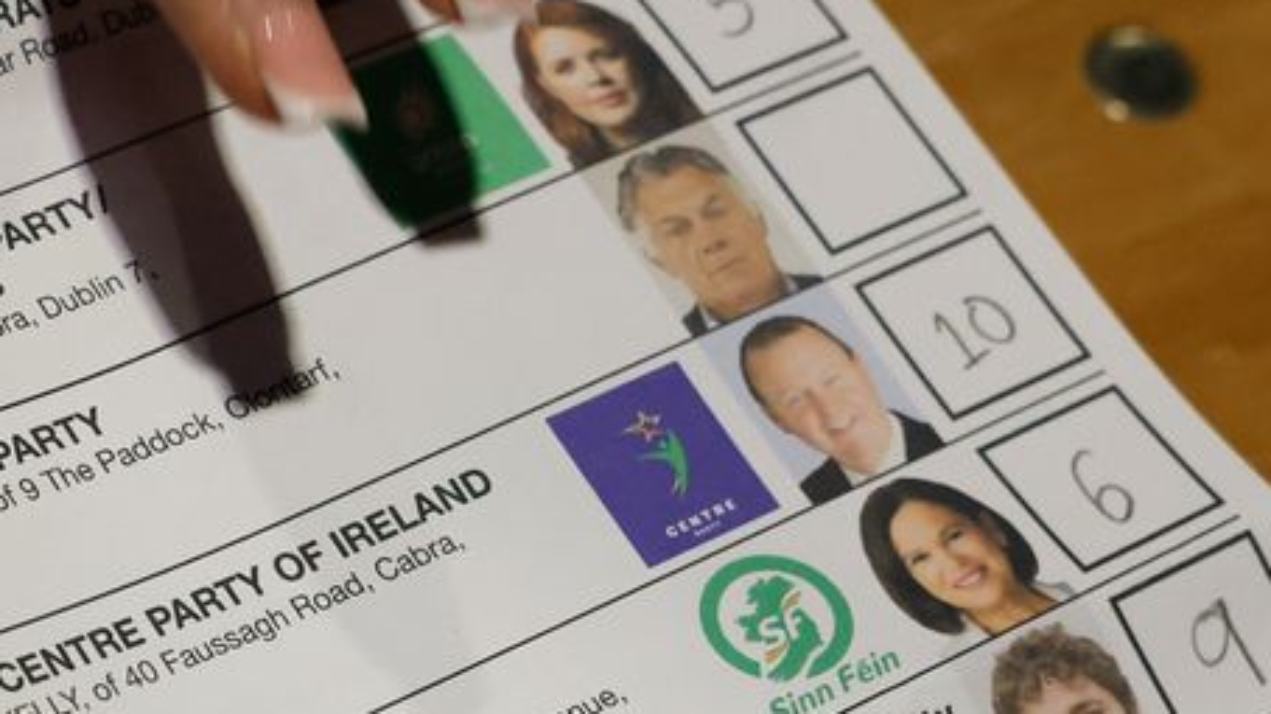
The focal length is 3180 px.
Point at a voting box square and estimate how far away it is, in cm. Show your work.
Pixel: (1098, 477)
Opposite edges: (984, 446), (1210, 511)
Size in the image = √((1210 - 984)² + (511 - 446)²) = 235 px
Physical size ≈ 2.6 cm
Depth = focal length · physical size / size in the image = 3180 · 2.6 / 235 = 35.2 cm
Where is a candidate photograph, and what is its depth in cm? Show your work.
Pixel: (827, 404)
Opposite edges: (754, 326), (894, 469)
Size in the image = √((894 - 754)² + (469 - 326)²) = 200 px
Physical size ≈ 2.2 cm
Depth = focal length · physical size / size in the image = 3180 · 2.2 / 200 = 35.0 cm
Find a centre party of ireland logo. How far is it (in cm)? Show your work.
Pixel: (662, 463)
Opposite edges: (586, 399), (737, 527)
Size in the image = √((737 - 586)² + (527 - 399)²) = 198 px
Physical size ≈ 2.1 cm
Depth = focal length · physical size / size in the image = 3180 · 2.1 / 198 = 33.7 cm
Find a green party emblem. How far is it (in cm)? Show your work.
Pixel: (435, 133)
Opposite edges: (359, 65), (499, 189)
Size in the image = √((499 - 359)² + (189 - 65)²) = 187 px
Physical size ≈ 2.1 cm
Depth = focal length · physical size / size in the image = 3180 · 2.1 / 187 = 35.7 cm
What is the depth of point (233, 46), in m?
0.325
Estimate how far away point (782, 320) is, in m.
0.350
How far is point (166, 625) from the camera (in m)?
0.324
